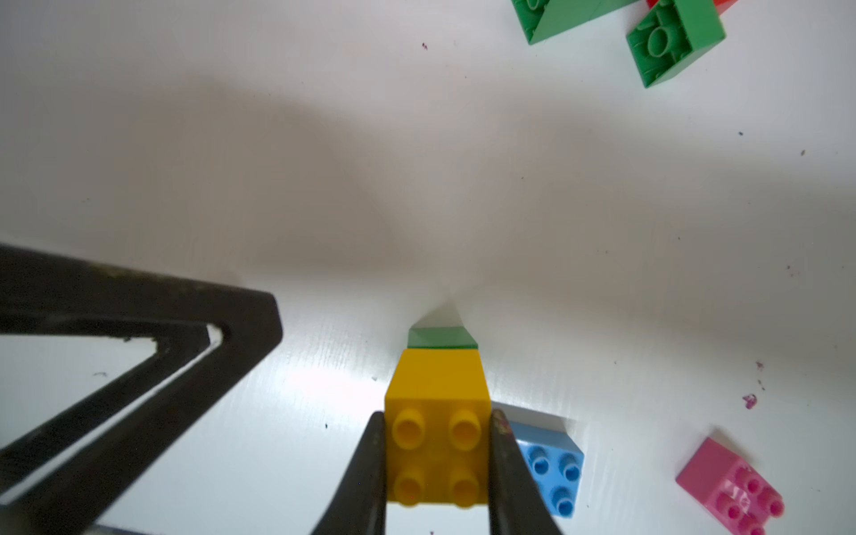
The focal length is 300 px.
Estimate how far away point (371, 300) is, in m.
0.168
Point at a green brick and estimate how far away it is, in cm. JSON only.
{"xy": [679, 30], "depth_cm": 15.9}
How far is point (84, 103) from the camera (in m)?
0.163
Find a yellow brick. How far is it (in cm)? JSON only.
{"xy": [438, 398], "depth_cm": 8.6}
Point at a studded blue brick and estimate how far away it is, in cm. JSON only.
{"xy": [554, 458], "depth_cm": 15.4}
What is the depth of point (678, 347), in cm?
17.9
